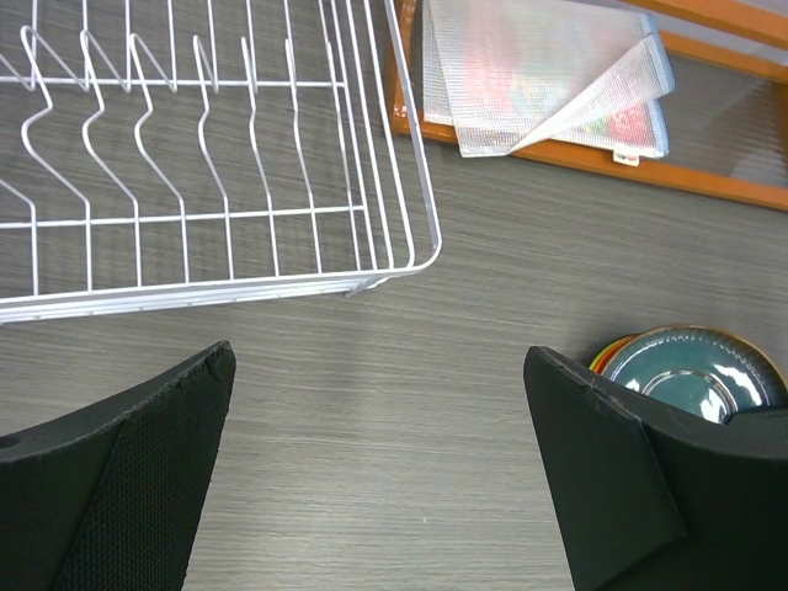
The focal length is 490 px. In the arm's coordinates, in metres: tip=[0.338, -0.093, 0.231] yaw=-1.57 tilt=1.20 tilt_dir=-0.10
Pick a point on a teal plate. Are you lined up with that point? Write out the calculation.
Teal plate: pixel (704, 372)
Going straight down, the gripper lands at: (312, 413)
Error right in the image ≈ 0.328 m
Error up in the image ≈ 0.037 m
Image right, in the arm's axes = (cos(yaw), sin(yaw)) = (cos(-1.57), sin(-1.57)) = (0.001, -1.000)
Image up, in the arm's axes = (-sin(yaw), cos(yaw)) = (1.000, 0.001)
Move = error right × image right + error up × image up = 0.328 × (0.001, -1.000) + 0.037 × (1.000, 0.001) = (0.037, -0.328) m
Target = tip + move = (0.338, -0.093) + (0.037, -0.328) = (0.375, -0.421) m
Length of the move = √(0.037² + (-0.328)²) = 0.330 m
Lined up (within 0.02 m)? 0.330 ≥ 0.02, so no
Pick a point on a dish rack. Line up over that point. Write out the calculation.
Dish rack: pixel (206, 156)
Going straight down, the gripper lands at: (312, 413)
Error right in the image ≈ -0.091 m
Error up in the image ≈ 0.188 m
Image right, in the arm's axes = (cos(yaw), sin(yaw)) = (cos(-1.57), sin(-1.57)) = (0.001, -1.000)
Image up, in the arm's axes = (-sin(yaw), cos(yaw)) = (1.000, 0.001)
Move = error right × image right + error up × image up = -0.091 × (0.001, -1.000) + 0.188 × (1.000, 0.001) = (0.188, 0.091) m
Target = tip + move = (0.338, -0.093) + (0.188, 0.091) = (0.526, -0.002) m
Length of the move = √(0.188² + 0.091²) = 0.209 m
Lined up already (within 0.02 m)? 0.209 ≥ 0.02, so no
